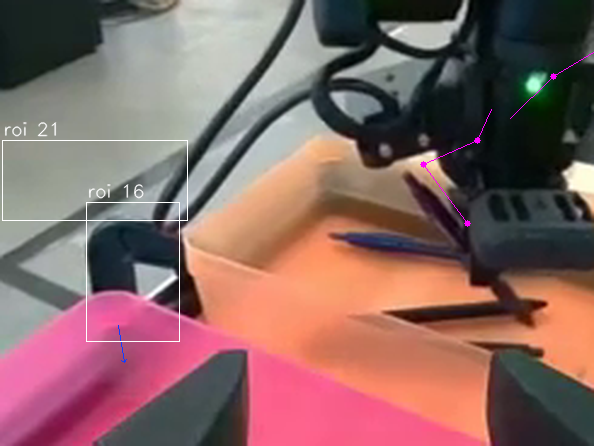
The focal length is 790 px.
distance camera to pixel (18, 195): 2544 millimetres
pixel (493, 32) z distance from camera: 348 millimetres
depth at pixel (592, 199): 512 millimetres
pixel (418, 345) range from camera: 397 millimetres
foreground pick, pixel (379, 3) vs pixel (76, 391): Pixel (379, 3)
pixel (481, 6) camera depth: 353 millimetres
